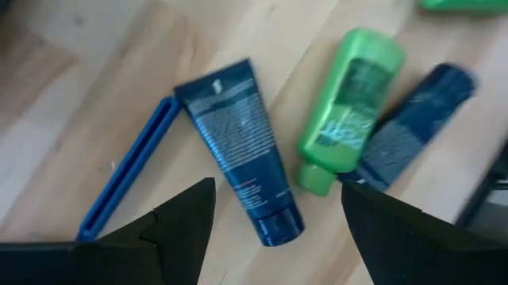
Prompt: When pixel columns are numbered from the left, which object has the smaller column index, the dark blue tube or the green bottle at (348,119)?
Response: the dark blue tube

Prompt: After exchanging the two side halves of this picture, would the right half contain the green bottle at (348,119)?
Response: no

